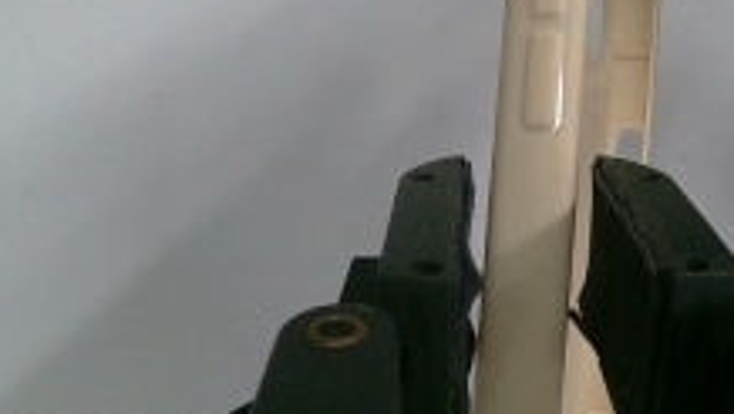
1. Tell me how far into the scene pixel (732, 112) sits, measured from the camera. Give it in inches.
11.1 in.
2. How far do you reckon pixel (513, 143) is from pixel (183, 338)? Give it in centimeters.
12.4 cm.
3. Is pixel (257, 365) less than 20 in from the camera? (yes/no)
Yes.
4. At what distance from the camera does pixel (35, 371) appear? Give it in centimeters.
18.1 cm.
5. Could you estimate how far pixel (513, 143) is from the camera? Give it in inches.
3.7 in.
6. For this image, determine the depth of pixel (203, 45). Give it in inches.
9.1 in.
